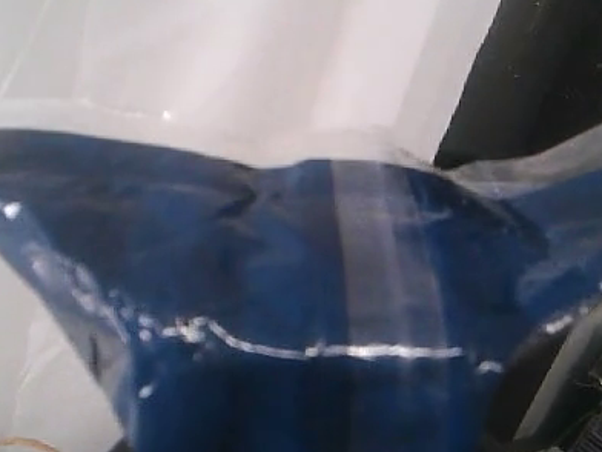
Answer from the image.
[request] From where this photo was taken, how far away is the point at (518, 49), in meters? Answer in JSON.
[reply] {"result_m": 2.316}
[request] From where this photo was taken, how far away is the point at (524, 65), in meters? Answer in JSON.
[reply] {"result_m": 2.358}
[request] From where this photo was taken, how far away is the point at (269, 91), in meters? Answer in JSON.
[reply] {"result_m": 0.689}
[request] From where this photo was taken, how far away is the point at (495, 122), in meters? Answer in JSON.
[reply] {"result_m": 2.390}
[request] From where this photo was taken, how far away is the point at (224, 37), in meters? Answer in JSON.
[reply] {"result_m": 0.633}
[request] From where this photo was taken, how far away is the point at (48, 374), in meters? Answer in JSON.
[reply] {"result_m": 0.679}
